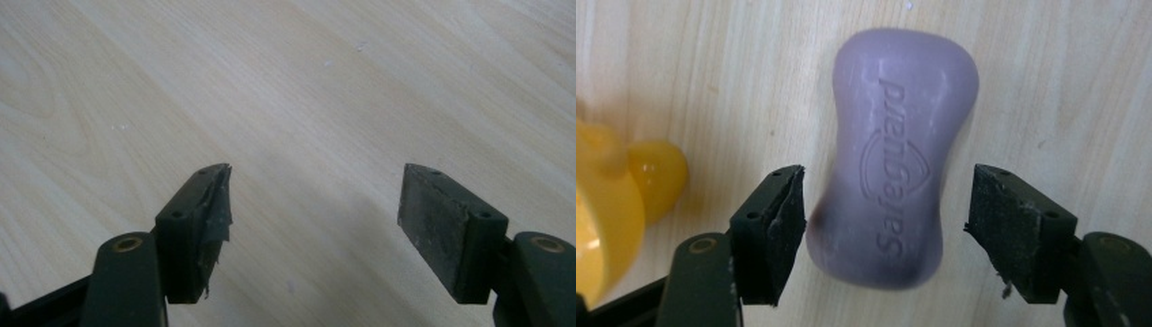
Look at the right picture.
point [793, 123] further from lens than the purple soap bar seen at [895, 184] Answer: Yep.
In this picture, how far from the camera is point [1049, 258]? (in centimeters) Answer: Approximately 6.9 cm.
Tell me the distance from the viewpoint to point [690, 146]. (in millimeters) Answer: Approximately 132 mm.
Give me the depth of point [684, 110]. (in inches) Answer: Approximately 5.1 in.
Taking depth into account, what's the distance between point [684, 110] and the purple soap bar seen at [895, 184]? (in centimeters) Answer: Approximately 10.0 cm.
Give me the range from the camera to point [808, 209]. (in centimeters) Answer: Approximately 12.9 cm.
